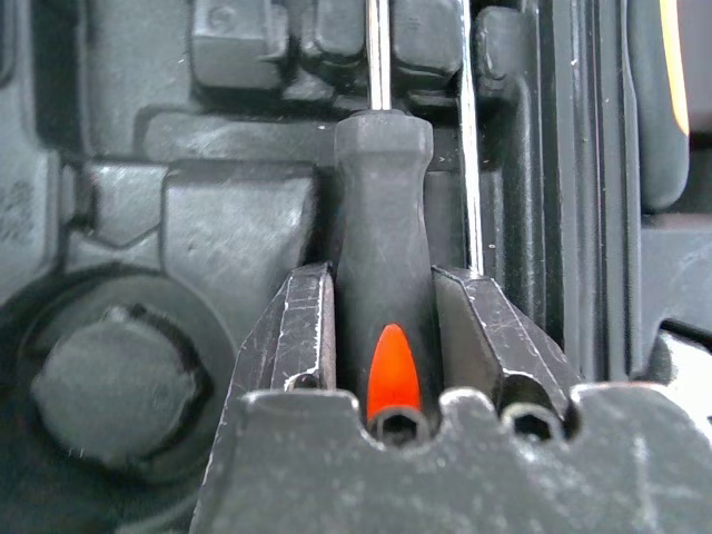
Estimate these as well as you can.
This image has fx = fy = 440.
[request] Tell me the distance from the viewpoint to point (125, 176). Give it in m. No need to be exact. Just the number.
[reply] 0.10
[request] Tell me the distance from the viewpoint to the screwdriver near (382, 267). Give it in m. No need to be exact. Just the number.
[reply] 0.08
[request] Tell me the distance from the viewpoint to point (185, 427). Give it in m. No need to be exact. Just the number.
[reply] 0.09
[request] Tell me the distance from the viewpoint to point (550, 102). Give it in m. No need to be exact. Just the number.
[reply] 0.10
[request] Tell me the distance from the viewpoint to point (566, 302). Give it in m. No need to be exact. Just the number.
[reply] 0.10
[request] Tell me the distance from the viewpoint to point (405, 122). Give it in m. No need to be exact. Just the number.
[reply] 0.09
